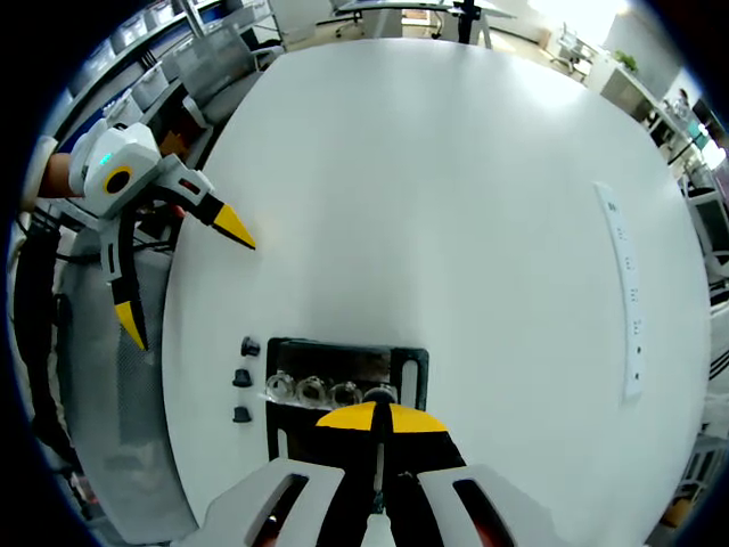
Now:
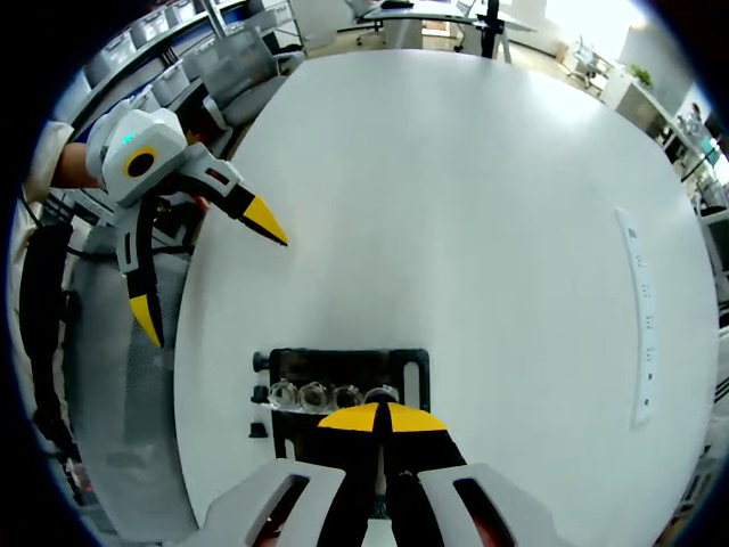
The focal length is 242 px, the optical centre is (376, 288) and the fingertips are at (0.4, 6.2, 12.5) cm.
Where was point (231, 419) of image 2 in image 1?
[222, 413]
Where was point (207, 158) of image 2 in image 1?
[180, 169]
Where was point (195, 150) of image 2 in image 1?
[169, 162]
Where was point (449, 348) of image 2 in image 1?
[441, 344]
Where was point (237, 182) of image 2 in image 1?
[207, 191]
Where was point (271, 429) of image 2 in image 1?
[263, 417]
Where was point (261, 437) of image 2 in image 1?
[246, 421]
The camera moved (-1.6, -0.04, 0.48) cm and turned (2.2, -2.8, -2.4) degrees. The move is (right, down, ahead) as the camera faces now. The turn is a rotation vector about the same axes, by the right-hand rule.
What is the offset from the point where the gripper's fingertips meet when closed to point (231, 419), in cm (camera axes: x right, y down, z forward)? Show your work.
Match in image 1: (222, 413)
Lens distortion: too large to triangulate
Estimated depth ~ 18.8 cm
Right of the camera ~ -14.8 cm
Down from the camera ~ 13.4 cm
Offset = (right, down, depth) - fingertips = (-14.8, 13.4, 18.8) - (0.4, 6.2, 12.5) = (-15.2, 7.2, 6.3) cm
If I closed now, would that point be between the fingertips? no
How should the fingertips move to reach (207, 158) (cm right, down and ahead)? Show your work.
Match in image 1: (180, 169)
Lens distortion: too large to triangulate
Estimated depth ~ 14.6 cm
Right of the camera ~ -14.4 cm
Down from the camera ~ -11.1 cm
Offset = (right, down, depth) - fingertips = (-14.4, -11.1, 14.6) - (0.4, 6.2, 12.5) = (-14.8, -17.3, 2.1) cm
If I closed now, would that point be between the fingertips? no
